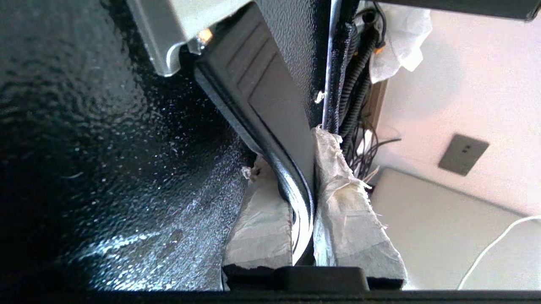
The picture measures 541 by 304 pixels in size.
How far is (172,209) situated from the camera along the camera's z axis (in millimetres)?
100

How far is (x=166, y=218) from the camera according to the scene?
0.325ft

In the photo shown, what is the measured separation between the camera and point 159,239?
0.329 feet

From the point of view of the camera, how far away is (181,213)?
106 mm

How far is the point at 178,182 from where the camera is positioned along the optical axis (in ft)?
0.33

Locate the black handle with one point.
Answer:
(291,186)
